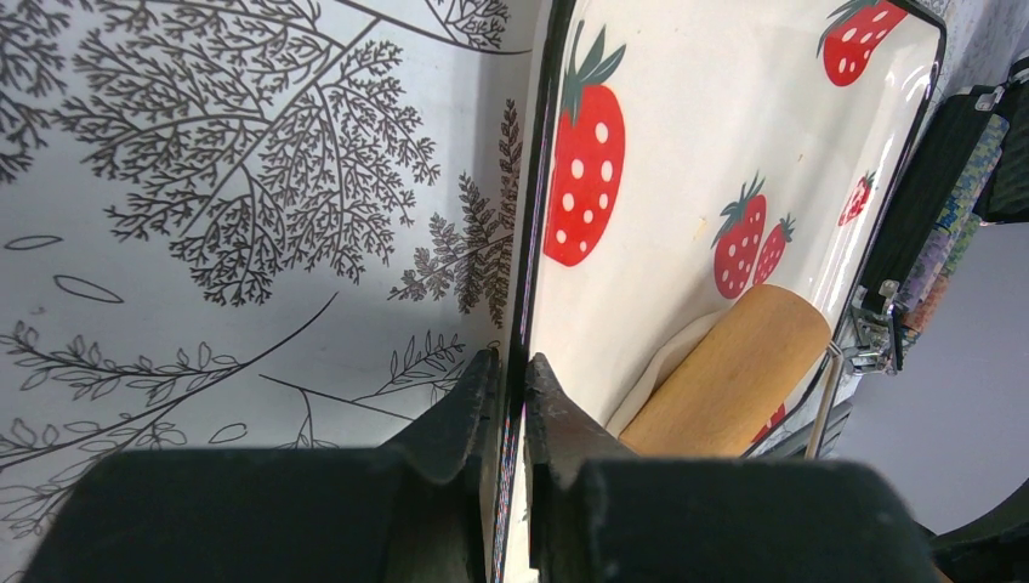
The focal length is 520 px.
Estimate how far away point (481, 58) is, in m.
0.114
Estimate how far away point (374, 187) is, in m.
0.108
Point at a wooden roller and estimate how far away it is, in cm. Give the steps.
Pixel: (701, 418)
Endpoints: (691, 353), (770, 416)
Apparent size = √((770 - 691)² + (416 - 353)²) = 101 px
Real size ≈ 4.3 cm
Depth = focal length × real size / apparent size = 520 × 4.3 / 101 = 22.1 cm
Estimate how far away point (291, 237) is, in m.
0.100
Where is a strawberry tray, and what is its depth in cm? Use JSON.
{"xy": [731, 112], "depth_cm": 19.6}
